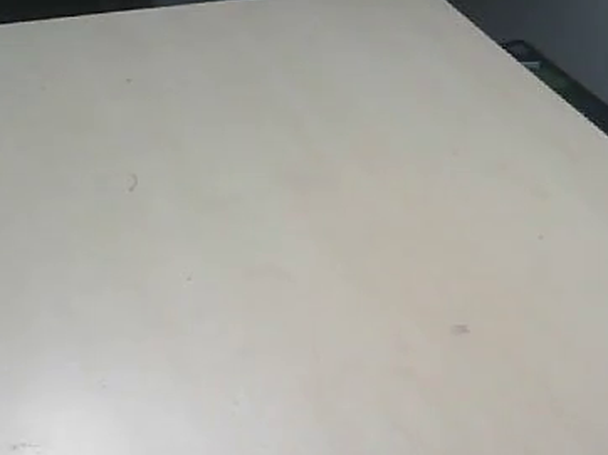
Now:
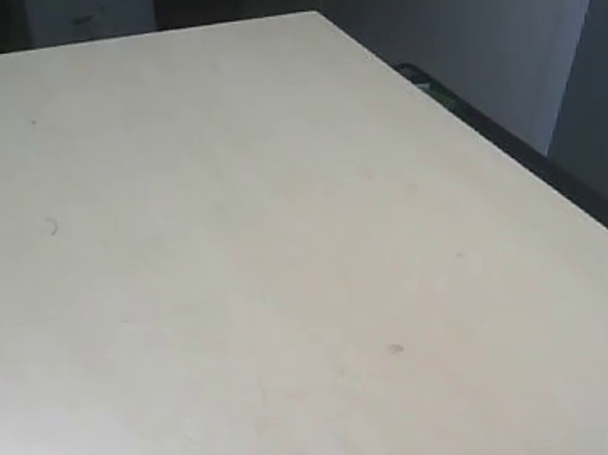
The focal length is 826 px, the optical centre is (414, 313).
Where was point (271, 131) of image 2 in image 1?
[360, 99]
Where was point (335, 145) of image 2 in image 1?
[424, 116]
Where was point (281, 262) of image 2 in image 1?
[353, 232]
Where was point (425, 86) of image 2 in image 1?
[534, 65]
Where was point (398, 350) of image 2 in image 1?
[463, 331]
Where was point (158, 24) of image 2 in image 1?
out of view
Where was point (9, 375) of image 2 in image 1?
[71, 323]
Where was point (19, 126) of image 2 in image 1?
[114, 81]
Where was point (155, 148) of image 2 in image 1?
[242, 110]
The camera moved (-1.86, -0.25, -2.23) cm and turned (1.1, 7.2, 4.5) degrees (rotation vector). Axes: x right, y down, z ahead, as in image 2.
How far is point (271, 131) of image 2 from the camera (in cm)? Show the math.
In image 1: (360, 99)
Lens distortion: small
With the camera's turn undone = (360, 99) rotated by (-1.1, -7.2, -4.5) degrees = (239, 121)
Disparity in x = 239 - 271 = -32 px
Pixels from centre = 239 - 414 = -175 px
Depth = (focal length * move right - pixels from centre * move ahead) / disparity = (826 * (-1.86) - (-175) * (-2.23)) / (-32) = (-1536.36 - 390.25) / (-32) = -1926.61 / (-32) = 60.2 cm
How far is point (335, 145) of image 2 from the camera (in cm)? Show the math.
In image 1: (424, 116)
Lens distortion: small
With the camera's turn undone = (424, 116) rotated by (-1.1, -7.2, -4.5) degrees = (305, 135)
Disparity in x = 305 - 335 = -30 px
Pixels from centre = 305 - 414 = -109 px
Depth = (focal length * move right - pixels from centre * move ahead) / disparity = (826 * (-1.86) - (-109) * (-2.23)) / (-30) = (-1536.36 - 243.07) / (-30) = -1779.43 / (-30) = 59.3 cm
